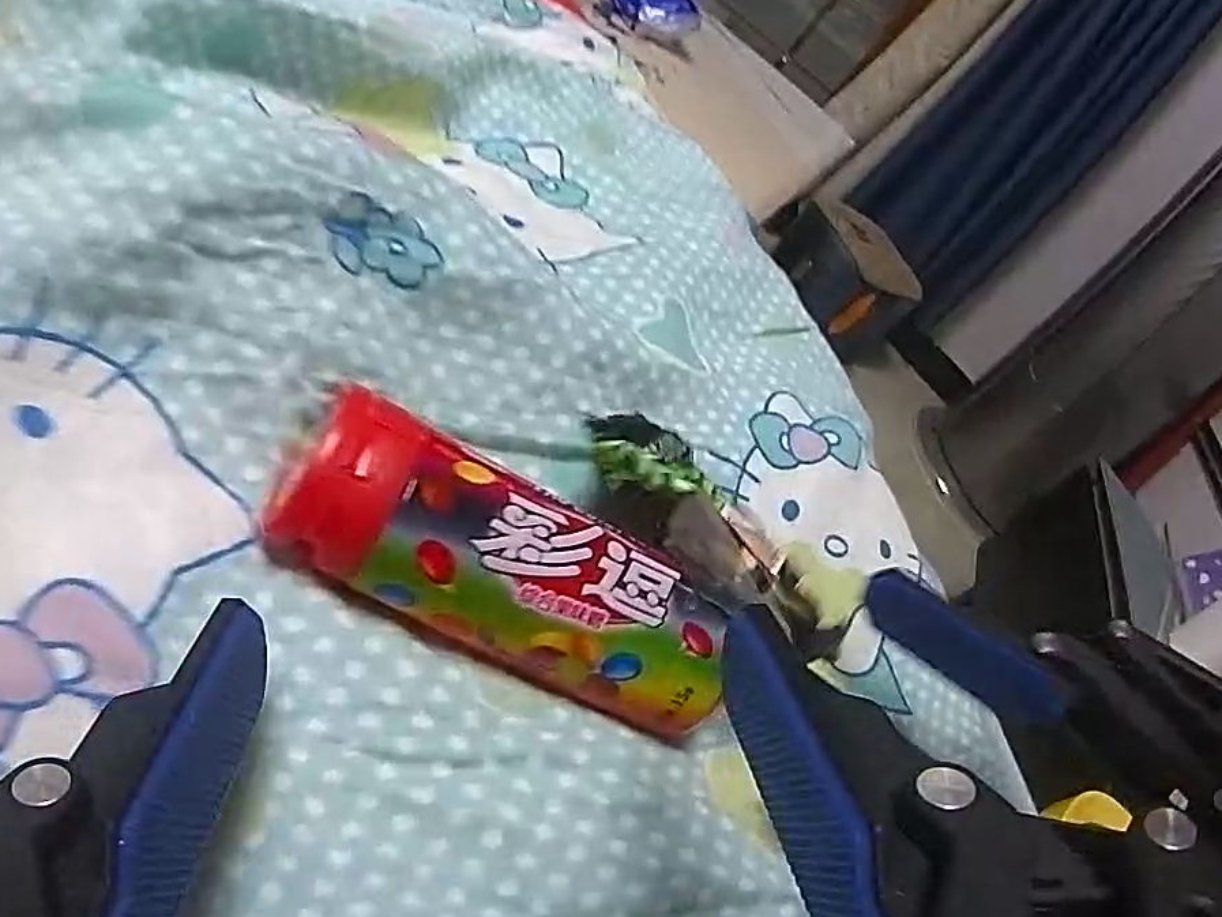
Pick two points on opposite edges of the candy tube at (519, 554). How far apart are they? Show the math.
True span ~ 3.3 cm
Edges: (466, 652), (553, 494)
Span in the image = sqrt((553 - 466)**2 + (652 - 494)**2) = 180 px
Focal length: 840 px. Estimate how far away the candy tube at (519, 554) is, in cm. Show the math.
Distance from the camera = focal length * true span / span in the image = 840 * 3.3 / 180 = 15.4 cm
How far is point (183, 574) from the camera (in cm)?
13.4
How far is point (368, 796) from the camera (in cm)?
12.6
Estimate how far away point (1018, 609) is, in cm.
103.6
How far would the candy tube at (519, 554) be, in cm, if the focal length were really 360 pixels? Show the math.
Distance from the camera = focal length * true span / span in the image = 360 * 3.3 / 180 = 6.6 cm
